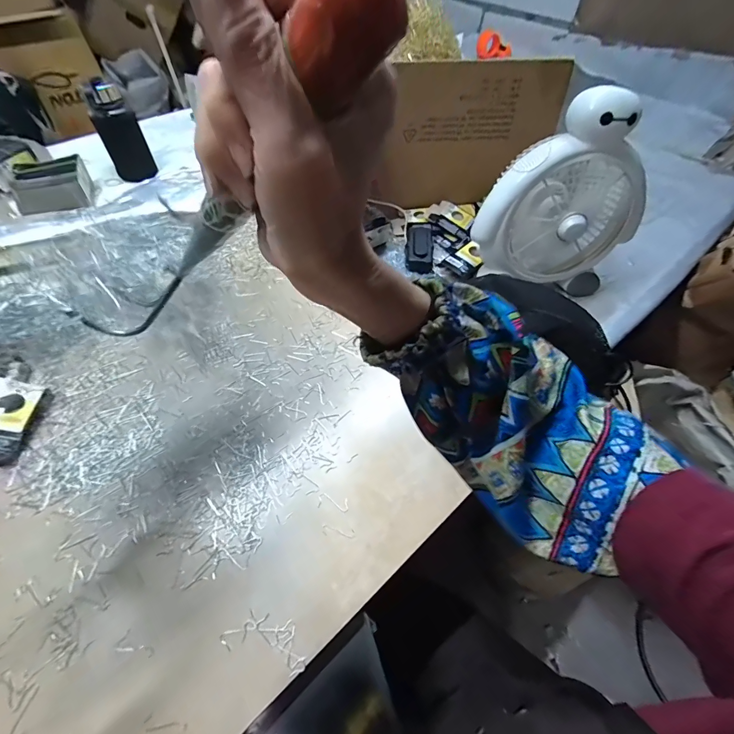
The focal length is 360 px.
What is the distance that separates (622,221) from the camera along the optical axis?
1.875 ft

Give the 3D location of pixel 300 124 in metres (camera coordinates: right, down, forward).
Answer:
(-0.021, -0.076, 0.111)

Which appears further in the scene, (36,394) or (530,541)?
(36,394)

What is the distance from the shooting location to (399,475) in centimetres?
43.3

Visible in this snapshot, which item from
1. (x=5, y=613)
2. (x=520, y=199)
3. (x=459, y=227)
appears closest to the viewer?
(x=5, y=613)

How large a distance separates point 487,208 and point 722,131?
1.15 meters

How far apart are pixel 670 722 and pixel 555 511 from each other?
0.11m

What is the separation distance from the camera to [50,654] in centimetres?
32.9

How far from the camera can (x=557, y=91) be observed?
646mm

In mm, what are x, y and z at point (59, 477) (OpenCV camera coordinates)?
(-364, 131, 424)

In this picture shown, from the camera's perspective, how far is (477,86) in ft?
1.97

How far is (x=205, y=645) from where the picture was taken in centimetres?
33.9

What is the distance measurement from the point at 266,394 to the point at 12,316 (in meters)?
0.35

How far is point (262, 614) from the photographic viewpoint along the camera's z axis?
35.3cm

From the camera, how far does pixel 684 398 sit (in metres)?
0.75

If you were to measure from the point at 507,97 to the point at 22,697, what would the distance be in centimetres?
97.8

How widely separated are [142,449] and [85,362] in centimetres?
18.6

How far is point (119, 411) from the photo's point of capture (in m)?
0.47

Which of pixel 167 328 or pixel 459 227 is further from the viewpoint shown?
pixel 459 227

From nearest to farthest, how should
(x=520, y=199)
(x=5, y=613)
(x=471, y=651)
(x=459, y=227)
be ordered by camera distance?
1. (x=5, y=613)
2. (x=471, y=651)
3. (x=520, y=199)
4. (x=459, y=227)

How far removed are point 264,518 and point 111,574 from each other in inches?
6.24

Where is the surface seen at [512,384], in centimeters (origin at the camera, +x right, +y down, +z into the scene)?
(9.0, 1.1, 22.3)
